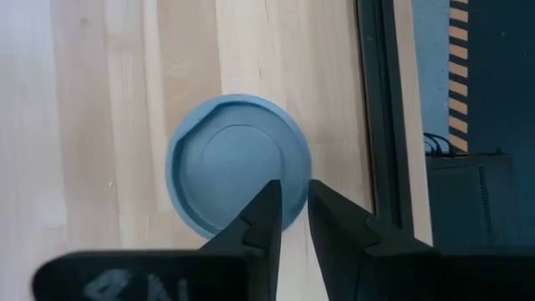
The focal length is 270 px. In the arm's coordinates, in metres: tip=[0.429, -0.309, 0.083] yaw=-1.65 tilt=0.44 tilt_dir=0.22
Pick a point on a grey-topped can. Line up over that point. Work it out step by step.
Grey-topped can: at (238, 163)
Going straight down, the gripper lands at: (294, 191)
Error right in the image ≈ -0.025 m
Error up in the image ≈ 0.013 m
Image right, in the arm's axes = (cos(yaw), sin(yaw)) = (cos(-1.65), sin(-1.65)) = (-0.079, -0.997)
Image up, in the arm's axes = (-sin(yaw), cos(yaw)) = (0.997, -0.079)
Move = error right × image right + error up × image up = -0.025 × (-0.079, -0.997) + 0.013 × (0.997, -0.079) = (0.015, 0.024) m
New position = tip + move = (0.429, -0.309) + (0.015, 0.024) = (0.444, -0.285) m
Length of the move = √(0.015² + 0.024²) = 0.028 m
Lined up to begin with (within 0.02 m)? 0.028 ≥ 0.02, so no
